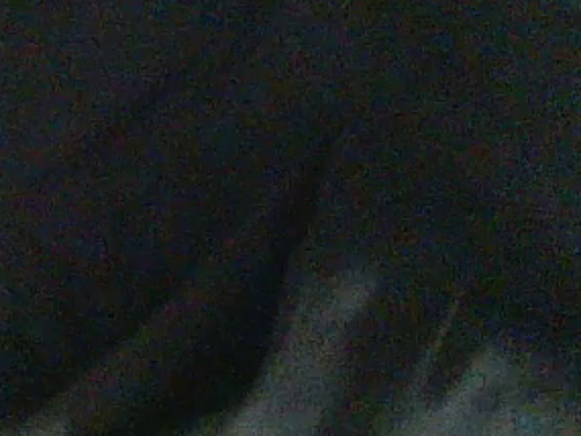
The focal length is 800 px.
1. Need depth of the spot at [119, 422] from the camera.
I'd say 14.8 centimetres.
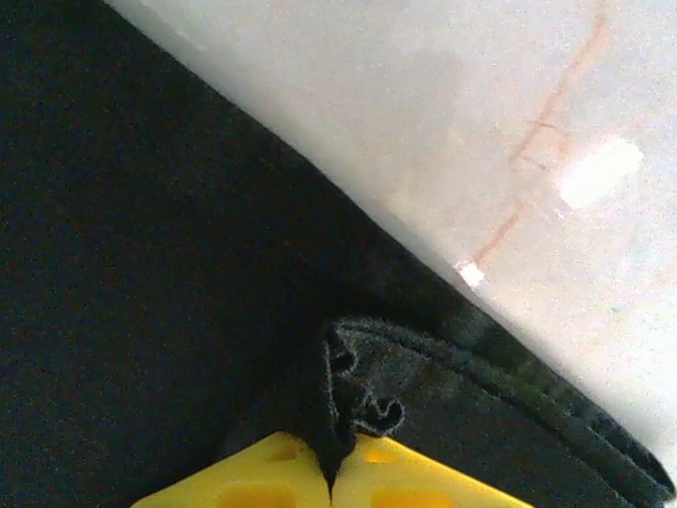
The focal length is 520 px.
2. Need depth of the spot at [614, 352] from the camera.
I'd say 12.0 centimetres.
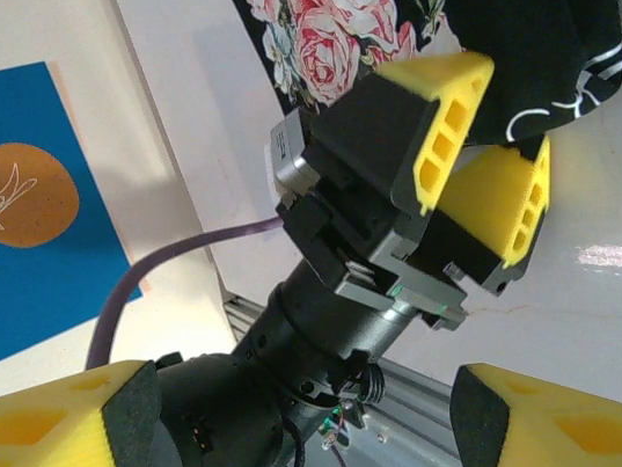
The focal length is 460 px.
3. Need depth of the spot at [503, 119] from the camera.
I'd say 18.4 centimetres.
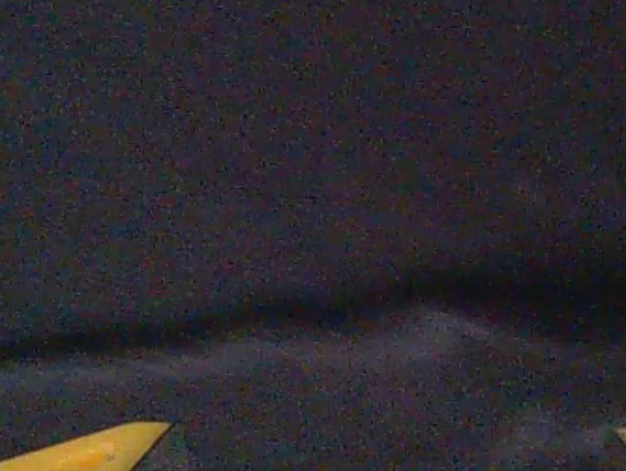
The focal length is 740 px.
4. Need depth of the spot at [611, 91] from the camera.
I'd say 13.2 centimetres.
